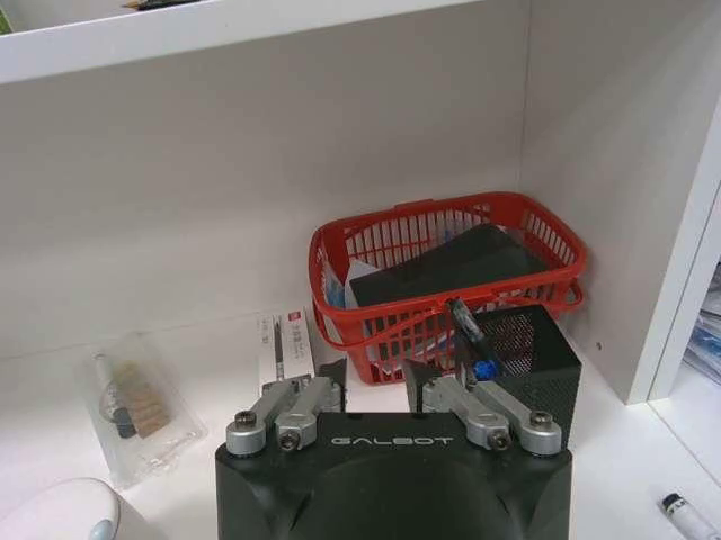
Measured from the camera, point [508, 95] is 16.8 inches away.
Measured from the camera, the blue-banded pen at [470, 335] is 12.3 inches away.
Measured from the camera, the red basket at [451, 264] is 18.0 inches away.
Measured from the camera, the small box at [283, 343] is 17.9 inches away.
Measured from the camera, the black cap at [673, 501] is 11.3 inches away.
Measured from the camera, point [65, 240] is 17.9 inches away.
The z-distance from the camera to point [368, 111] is 16.5 inches.
